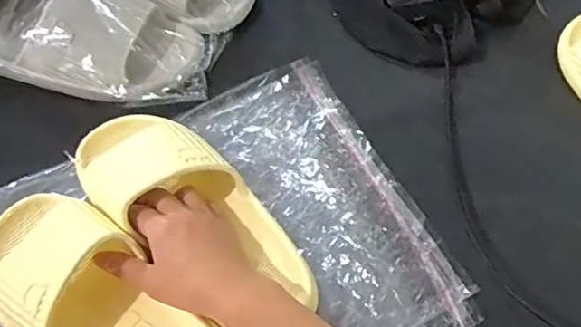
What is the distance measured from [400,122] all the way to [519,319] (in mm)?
221

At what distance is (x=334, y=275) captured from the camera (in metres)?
0.445

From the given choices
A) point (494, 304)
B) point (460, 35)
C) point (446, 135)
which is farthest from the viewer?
point (460, 35)

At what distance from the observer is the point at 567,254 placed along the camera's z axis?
1.450 ft

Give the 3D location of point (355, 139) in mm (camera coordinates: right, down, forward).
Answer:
(62, -22, 508)

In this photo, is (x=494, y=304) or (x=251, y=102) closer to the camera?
(x=494, y=304)

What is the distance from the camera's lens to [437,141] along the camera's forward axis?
0.516 m

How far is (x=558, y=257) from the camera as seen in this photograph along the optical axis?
440 millimetres

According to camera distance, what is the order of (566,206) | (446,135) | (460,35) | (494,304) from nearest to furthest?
(494,304)
(566,206)
(446,135)
(460,35)

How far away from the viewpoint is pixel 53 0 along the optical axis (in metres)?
0.570

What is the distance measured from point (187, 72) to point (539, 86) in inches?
14.06

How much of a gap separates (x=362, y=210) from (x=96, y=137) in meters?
0.257

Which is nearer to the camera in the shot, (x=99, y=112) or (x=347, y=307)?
(x=347, y=307)

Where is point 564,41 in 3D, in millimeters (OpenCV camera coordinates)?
(292, -130, 562)

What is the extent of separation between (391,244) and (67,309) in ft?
0.885

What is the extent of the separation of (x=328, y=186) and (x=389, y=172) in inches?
2.28

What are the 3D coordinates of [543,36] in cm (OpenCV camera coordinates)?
(27.5, -13.7, 57.6)

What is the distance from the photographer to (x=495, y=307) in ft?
1.337

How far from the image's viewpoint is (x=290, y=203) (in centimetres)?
49.1

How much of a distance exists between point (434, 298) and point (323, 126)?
0.633ft

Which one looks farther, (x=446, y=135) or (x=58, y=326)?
(x=446, y=135)

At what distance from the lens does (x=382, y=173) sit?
1.603 feet

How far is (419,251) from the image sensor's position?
0.449 metres
